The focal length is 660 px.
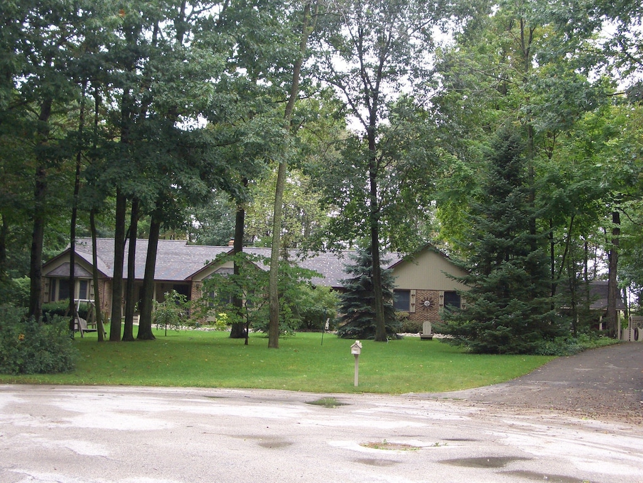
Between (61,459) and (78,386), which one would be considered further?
(78,386)

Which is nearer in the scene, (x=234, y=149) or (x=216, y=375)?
(x=216, y=375)

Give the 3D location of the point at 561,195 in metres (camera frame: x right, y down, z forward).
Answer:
(9.65, -1.83, 26.47)

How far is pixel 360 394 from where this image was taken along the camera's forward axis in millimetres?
14570

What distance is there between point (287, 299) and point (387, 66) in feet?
39.7

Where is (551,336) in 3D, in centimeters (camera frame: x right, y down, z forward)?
(882, 363, 2523)

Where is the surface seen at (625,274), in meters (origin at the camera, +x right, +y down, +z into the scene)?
(24.79, 2.69, 53.53)

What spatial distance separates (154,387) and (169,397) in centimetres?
198

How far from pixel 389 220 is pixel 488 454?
73.6ft

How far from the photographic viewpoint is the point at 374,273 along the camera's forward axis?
30.8 m

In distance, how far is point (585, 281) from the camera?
3381 cm

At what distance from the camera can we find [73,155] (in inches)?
795

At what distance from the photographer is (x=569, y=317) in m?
26.2

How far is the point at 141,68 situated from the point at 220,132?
2934 millimetres

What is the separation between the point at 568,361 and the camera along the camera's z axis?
21.7 metres

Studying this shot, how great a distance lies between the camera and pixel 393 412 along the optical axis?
1181 centimetres

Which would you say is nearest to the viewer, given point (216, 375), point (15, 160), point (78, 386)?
point (78, 386)

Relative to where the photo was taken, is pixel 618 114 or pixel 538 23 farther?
pixel 618 114

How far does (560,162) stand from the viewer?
1094 inches

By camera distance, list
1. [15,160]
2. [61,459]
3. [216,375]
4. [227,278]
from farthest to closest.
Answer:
[227,278] > [15,160] > [216,375] > [61,459]

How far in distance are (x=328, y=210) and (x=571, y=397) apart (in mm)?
20676

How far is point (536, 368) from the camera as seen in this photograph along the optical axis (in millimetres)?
19859

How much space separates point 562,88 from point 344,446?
13.1 m
